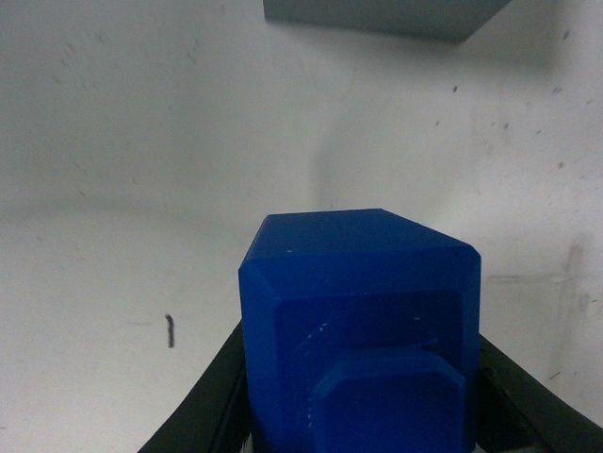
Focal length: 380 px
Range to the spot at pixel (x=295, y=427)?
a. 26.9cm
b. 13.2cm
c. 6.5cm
c
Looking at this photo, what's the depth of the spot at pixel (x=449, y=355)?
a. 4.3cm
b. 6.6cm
b
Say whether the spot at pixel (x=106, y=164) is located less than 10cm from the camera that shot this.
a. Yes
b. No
b
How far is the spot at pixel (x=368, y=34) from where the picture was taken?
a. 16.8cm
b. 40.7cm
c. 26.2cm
a
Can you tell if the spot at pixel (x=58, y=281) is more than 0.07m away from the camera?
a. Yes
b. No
a
